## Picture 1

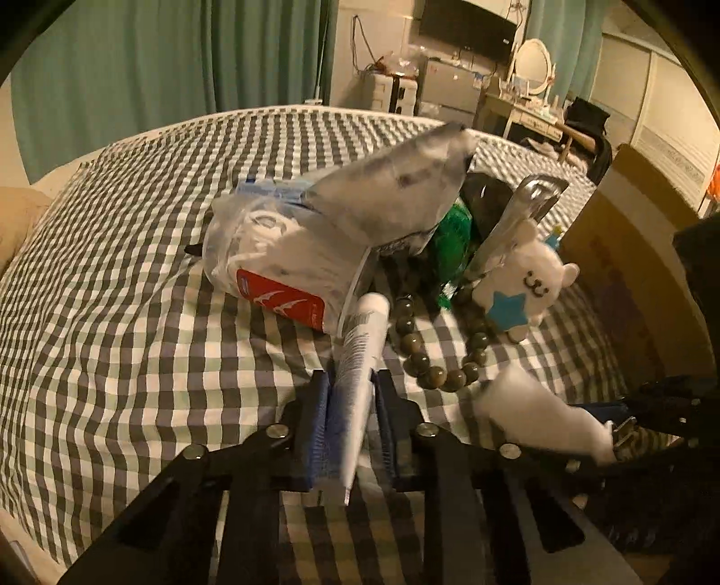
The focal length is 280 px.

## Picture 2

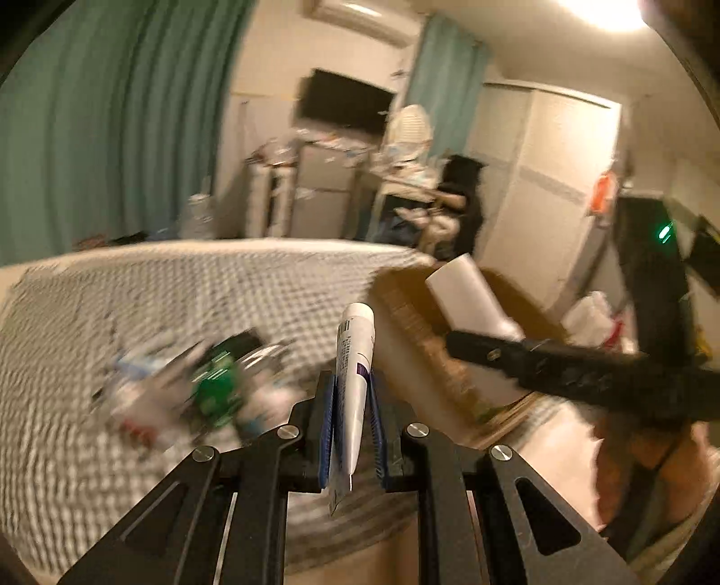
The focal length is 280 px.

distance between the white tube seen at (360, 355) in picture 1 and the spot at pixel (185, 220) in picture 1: 17.9 centimeters
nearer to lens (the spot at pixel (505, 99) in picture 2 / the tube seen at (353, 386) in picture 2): the tube seen at (353, 386) in picture 2
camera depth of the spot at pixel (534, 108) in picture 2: 150.6 centimeters
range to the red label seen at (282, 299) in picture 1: 13.0 centimeters
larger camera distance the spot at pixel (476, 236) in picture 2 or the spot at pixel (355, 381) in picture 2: the spot at pixel (476, 236) in picture 2
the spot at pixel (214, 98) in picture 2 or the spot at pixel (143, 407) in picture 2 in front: the spot at pixel (143, 407) in picture 2
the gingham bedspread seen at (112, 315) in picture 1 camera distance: 12.7 centimeters
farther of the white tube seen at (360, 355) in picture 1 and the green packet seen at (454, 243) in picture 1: the green packet
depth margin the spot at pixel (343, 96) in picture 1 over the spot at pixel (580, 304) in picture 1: 133.6 centimeters
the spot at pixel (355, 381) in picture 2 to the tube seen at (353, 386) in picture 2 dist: 0.3 centimeters
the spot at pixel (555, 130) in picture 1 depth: 120.4 centimeters
